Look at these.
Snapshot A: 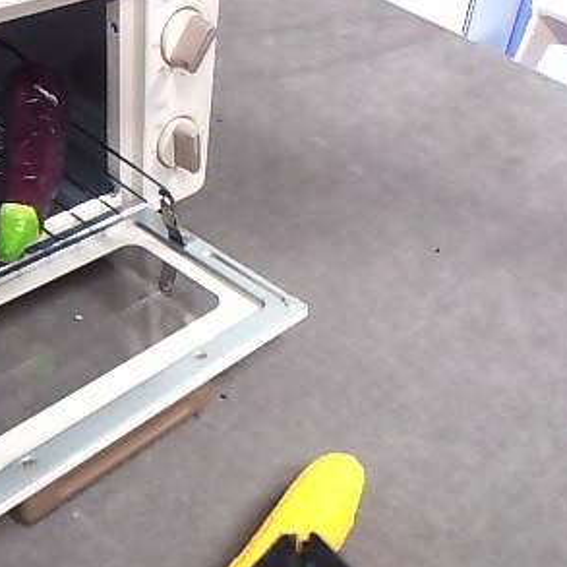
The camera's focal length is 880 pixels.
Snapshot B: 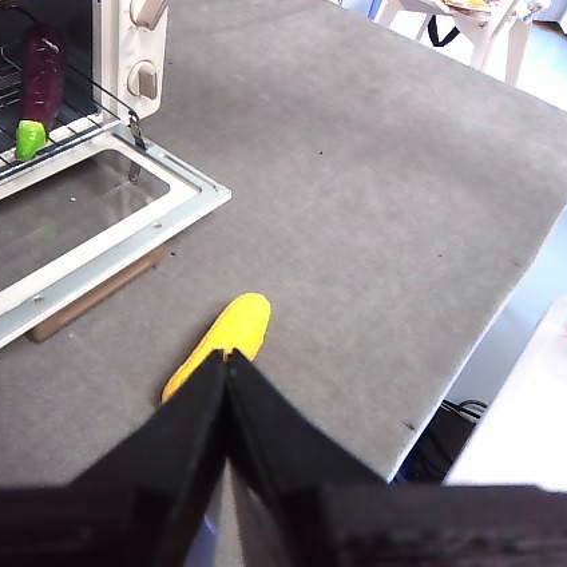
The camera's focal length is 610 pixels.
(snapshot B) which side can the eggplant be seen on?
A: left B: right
A
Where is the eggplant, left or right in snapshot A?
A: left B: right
A
